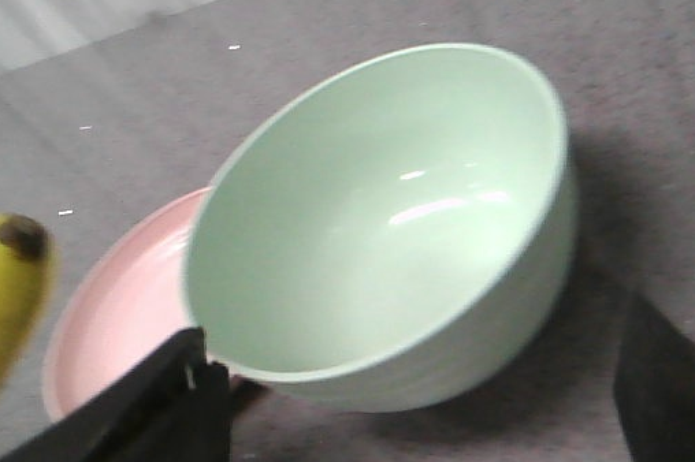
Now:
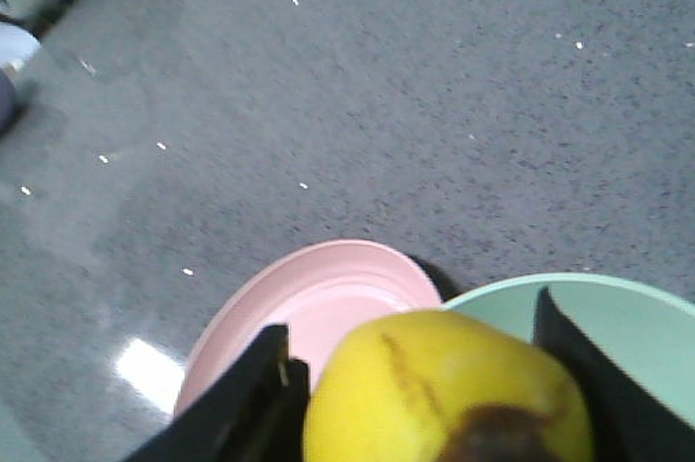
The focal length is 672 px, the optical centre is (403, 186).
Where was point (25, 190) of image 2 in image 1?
out of view
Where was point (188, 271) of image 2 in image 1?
hidden
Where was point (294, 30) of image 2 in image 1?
[109, 111]
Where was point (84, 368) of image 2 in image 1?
out of view
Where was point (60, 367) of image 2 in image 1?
out of view
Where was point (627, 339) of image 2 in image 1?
[395, 116]
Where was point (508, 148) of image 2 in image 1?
hidden
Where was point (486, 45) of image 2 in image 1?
[278, 68]
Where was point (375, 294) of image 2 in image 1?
hidden
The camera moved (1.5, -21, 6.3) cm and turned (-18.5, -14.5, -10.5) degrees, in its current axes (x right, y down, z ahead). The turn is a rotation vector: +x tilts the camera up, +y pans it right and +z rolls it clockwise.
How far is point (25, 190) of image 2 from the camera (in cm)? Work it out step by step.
Same point in image 1: out of view, so can't triangulate
Depth ~ 75.0 cm
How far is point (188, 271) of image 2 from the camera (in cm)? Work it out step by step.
Same point in image 1: hidden, so can't triangulate
Depth ~ 54.0 cm
